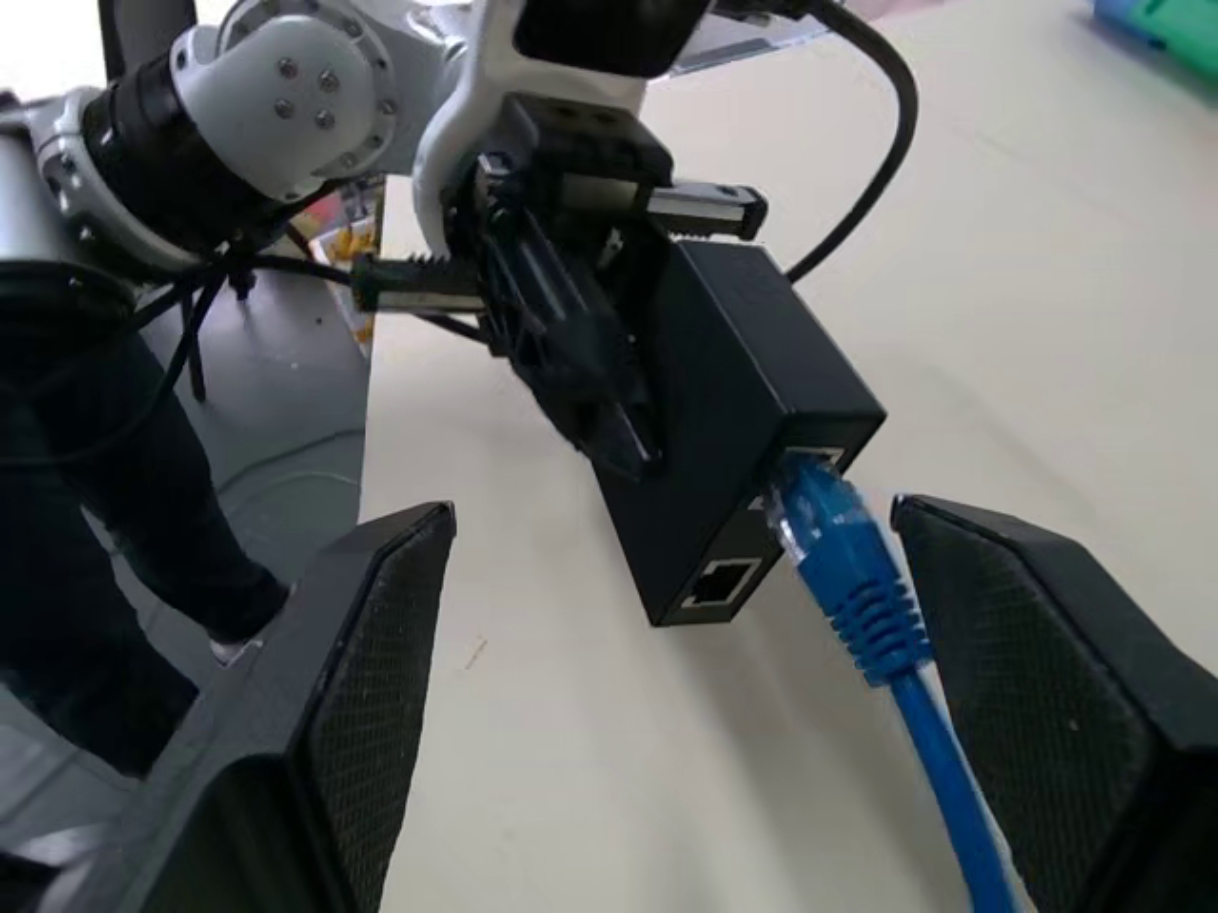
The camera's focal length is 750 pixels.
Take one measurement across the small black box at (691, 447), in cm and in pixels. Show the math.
Actual span ≈ 6.4 cm
Edges: (620, 540), (802, 303)
Span in pixels = √((802 - 620)² + (540 - 303)²) = 299 px
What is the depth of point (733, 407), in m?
0.128
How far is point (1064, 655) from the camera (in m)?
0.066
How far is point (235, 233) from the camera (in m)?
0.236
